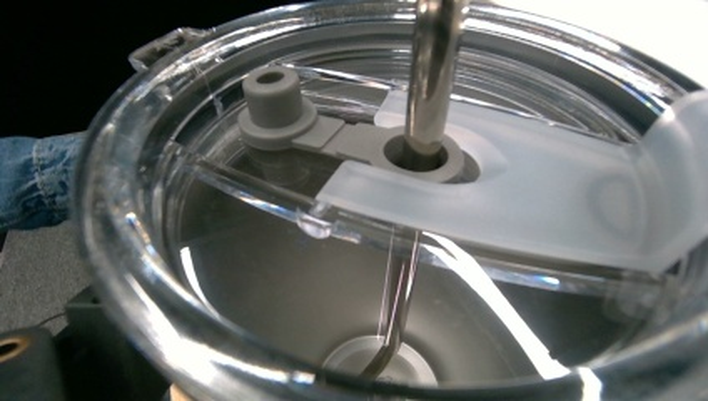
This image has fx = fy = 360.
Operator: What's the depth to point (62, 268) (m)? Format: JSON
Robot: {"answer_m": 1.14}
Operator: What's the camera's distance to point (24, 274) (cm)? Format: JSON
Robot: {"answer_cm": 111}
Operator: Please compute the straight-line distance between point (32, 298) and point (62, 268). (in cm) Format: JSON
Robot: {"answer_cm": 11}
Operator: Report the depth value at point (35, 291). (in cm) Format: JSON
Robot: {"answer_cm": 108}
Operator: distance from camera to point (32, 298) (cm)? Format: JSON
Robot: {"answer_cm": 107}
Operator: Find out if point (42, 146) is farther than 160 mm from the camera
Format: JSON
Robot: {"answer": true}
